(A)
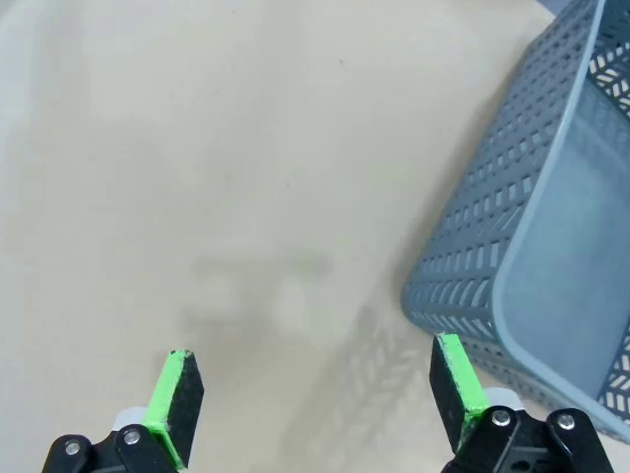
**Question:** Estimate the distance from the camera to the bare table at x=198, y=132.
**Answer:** 0.25 m.

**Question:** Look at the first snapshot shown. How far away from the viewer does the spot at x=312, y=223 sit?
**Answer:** 0.26 m.

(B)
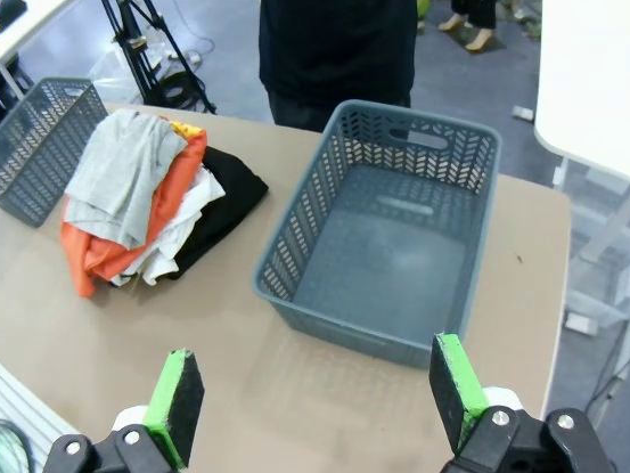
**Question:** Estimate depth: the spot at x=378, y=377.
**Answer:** 0.48 m.

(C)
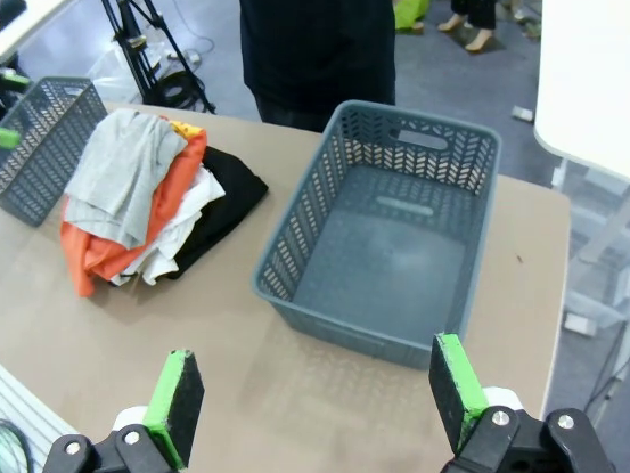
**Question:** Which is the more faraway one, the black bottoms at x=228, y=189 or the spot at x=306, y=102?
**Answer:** The spot at x=306, y=102.

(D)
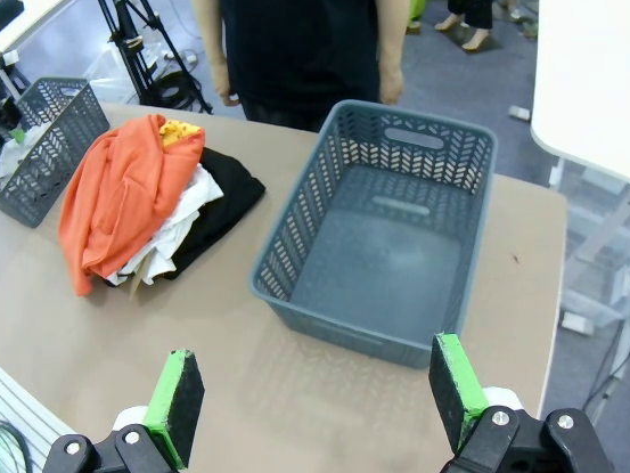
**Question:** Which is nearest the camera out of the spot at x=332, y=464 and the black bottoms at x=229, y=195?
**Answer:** The spot at x=332, y=464.

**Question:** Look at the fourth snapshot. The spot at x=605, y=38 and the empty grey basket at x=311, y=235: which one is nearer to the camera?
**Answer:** The empty grey basket at x=311, y=235.

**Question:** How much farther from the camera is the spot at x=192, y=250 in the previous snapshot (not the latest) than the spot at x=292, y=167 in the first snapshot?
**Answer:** 0.32 m.

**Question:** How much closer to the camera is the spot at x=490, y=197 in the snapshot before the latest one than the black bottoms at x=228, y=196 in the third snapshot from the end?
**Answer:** 0.17 m.

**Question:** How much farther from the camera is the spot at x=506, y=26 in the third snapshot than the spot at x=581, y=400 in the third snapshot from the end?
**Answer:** 1.10 m.

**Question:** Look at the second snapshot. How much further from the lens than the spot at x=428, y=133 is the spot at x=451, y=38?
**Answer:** 1.67 m.

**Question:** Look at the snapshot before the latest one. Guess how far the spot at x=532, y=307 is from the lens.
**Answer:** 0.49 m.

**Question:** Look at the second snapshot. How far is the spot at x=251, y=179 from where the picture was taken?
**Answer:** 0.63 m.

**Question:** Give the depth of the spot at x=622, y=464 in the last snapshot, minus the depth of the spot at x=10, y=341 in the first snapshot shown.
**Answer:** 0.78 m.

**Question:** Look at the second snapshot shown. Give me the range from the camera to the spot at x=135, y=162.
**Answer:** 0.48 m.

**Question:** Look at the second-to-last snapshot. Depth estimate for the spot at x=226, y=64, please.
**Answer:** 2.33 m.

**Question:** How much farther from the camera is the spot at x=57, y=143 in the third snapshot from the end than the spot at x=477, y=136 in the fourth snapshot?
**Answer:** 0.17 m.

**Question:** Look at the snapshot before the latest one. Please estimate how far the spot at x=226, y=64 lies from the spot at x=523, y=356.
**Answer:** 2.35 m.

